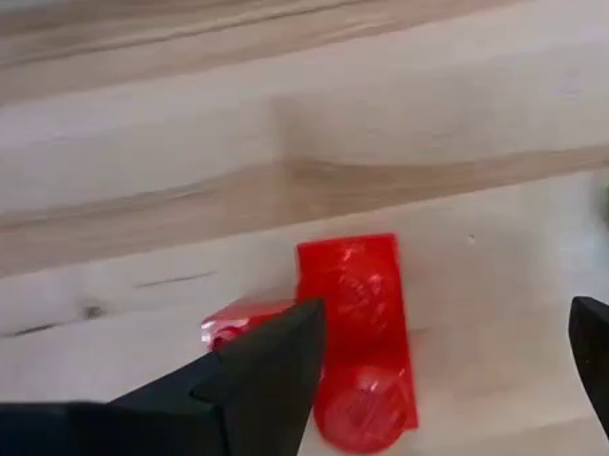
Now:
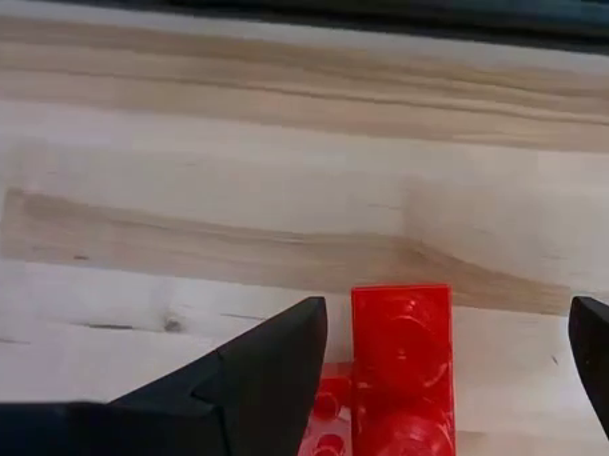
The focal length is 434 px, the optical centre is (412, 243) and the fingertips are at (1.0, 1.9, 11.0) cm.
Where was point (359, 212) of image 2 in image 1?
[240, 146]
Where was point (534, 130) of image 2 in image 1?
[391, 10]
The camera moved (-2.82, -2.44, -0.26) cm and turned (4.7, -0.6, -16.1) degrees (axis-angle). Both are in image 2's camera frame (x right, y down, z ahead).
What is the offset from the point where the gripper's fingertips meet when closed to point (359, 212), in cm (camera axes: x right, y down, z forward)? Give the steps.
In image 1: (240, 146)
Lens distortion: small
Corrected for the turn = (240, 146) rotated by (-4.7, 0.6, 16.1) degrees = (276, 141)
Parallax in x = 276 − 359 = -83 px
Pixels from centre = 276 − 412 = -136 px
Depth = (focal length × move right − pixels from centre × move ahead) ÷ parallax = (434 × (-2.82) − (-136) × (-0.26)) ÷ (-83) = (-1223.88 − 35.36) ÷ (-83) = -1259.24 ÷ (-83) = 15.2 cm
Right of the camera = (x − centre x) × depth ÷ focal length = (359 − 412) × 15.2 ÷ 434 = -1.9 cm
Down from the camera = (y − centre y) × depth ÷ focal length = (212 − 243) × 15.2 ÷ 434 = -1.1 cm
From the fingertips = (right, down, depth) − fingertips = (-1.9, -1.1, 15.2) − (1.0, 1.9, 11.0) = (-2.9, -3.0, 4.2) cm
Would the fingertips close on that exact spot? no
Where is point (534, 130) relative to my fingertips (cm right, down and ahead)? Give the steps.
In image 1: (391, 10)
Lens distortion: small
Corrected for the turn = (391, 10) rotated by (-4.7, 0.6, 16.1) degrees = (454, 57)
Parallax in x = 454 − 534 = -80 px
Pixels from centre = 454 − 412 = 42 px
Depth = (focal length × move right − pixels from centre × move ahead) ÷ parallax = (434 × (-2.82) − 42 × (-0.26)) ÷ (-80) = (-1223.88 − (-10.92)) ÷ (-80) = -1212.96 ÷ (-80) = 15.2 cm
Right of the camera = (x − centre x) × depth ÷ focal length = (534 − 412) × 15.2 ÷ 434 = 4.3 cm
Down from the camera = (y − centre y) × depth ÷ focal length = (130 − 243) × 15.2 ÷ 434 = -4.0 cm
From the fingertips = (right, down, depth) − fingertips = (4.3, -4.0, 15.2) − (1.0, 1.9, 11.0) = (3.3, -5.9, 4.2) cm
Would the fingertips close on that exact spot? no
